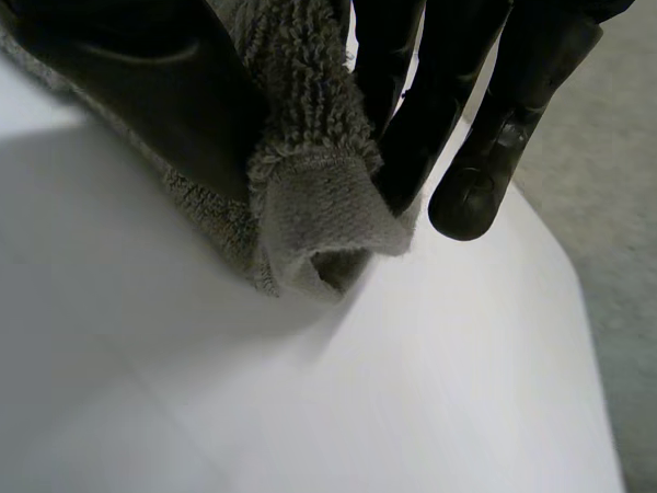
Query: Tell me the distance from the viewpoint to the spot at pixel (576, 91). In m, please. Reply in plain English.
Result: The spot at pixel (576, 91) is at a depth of 0.502 metres.
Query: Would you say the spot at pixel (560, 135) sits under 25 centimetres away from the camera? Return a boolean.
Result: False
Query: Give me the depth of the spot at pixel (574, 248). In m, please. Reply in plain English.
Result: The distance from the camera to the spot at pixel (574, 248) is 0.577 metres.
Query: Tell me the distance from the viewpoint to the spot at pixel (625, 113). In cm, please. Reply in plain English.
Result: In this image, the depth of the spot at pixel (625, 113) is roughly 49.3 centimetres.
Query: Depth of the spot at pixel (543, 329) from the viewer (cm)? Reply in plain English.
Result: The distance between the lens and the spot at pixel (543, 329) is 38.0 centimetres.
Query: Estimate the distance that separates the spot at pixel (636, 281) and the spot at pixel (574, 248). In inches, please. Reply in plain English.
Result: The actual distance between the spot at pixel (636, 281) and the spot at pixel (574, 248) is close to 3.5 inches.
